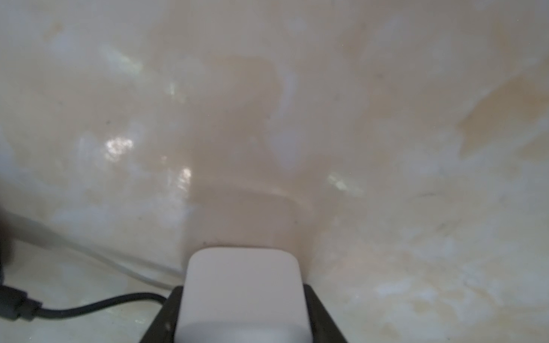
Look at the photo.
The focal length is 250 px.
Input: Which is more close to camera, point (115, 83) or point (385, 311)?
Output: Point (115, 83).
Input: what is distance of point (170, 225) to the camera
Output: 0.083m.
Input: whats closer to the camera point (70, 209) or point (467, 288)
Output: Point (70, 209).
